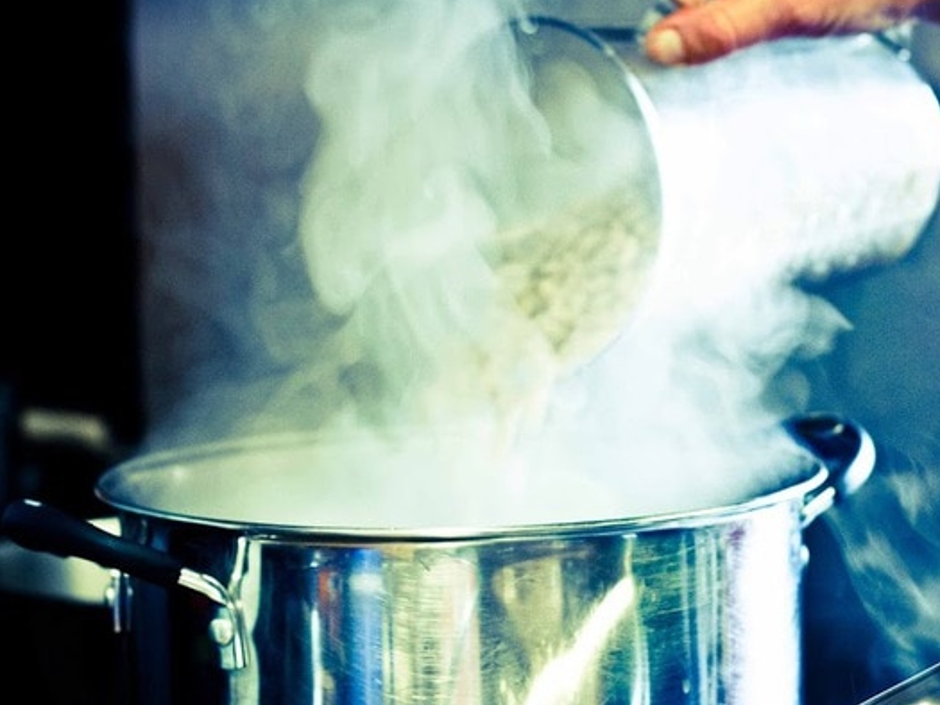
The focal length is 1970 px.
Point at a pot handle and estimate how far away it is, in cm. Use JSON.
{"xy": [126, 560], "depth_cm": 76.7}
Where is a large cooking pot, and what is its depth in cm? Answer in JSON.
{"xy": [448, 645], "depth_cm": 76.1}
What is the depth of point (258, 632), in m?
0.78
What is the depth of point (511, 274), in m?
1.04
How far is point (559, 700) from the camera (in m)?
0.77
